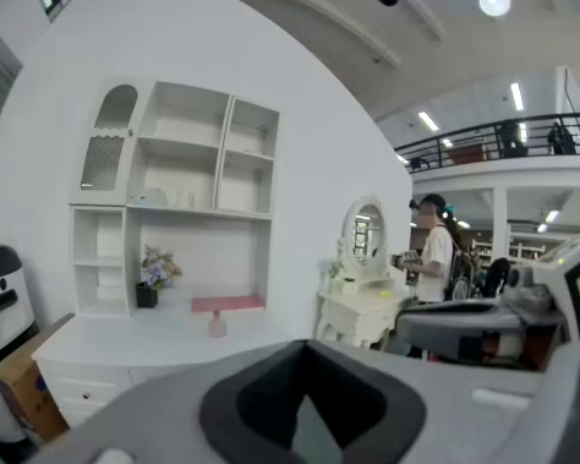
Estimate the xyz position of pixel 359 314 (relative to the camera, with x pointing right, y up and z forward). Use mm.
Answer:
(513, -602, 1231)

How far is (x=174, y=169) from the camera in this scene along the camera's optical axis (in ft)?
3.569

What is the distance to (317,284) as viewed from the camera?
1692 millimetres

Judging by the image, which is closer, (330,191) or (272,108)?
(272,108)

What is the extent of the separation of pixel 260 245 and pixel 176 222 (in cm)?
59.4

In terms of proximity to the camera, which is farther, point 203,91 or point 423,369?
point 203,91

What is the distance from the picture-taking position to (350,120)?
1.838 metres

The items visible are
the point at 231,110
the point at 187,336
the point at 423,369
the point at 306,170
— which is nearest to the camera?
the point at 423,369

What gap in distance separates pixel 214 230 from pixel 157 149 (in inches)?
24.96

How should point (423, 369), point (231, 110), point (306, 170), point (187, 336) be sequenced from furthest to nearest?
1. point (306, 170)
2. point (231, 110)
3. point (187, 336)
4. point (423, 369)

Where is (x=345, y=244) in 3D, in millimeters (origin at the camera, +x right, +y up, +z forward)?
(561, -119, 1810)

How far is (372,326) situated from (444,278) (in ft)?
2.506

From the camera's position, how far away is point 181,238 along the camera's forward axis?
1.126m

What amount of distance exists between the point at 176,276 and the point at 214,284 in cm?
27.1

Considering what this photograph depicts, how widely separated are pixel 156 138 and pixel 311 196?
1.208 metres

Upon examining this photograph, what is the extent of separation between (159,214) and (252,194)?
0.657 metres

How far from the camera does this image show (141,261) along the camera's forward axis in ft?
3.237

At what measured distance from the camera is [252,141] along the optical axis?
4.419 feet

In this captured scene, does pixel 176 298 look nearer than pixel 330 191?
Yes

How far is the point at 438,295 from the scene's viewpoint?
1270 mm

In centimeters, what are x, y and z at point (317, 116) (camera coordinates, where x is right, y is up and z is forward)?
(25.1, 108.9, 160.5)

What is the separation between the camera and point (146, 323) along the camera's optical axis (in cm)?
76.3

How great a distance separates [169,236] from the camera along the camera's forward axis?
1.086 m
